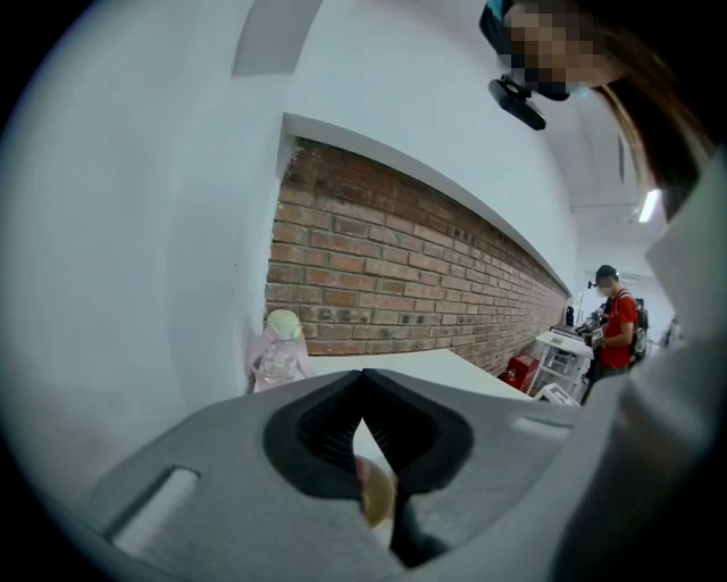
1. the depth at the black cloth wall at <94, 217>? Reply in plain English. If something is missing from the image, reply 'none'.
none
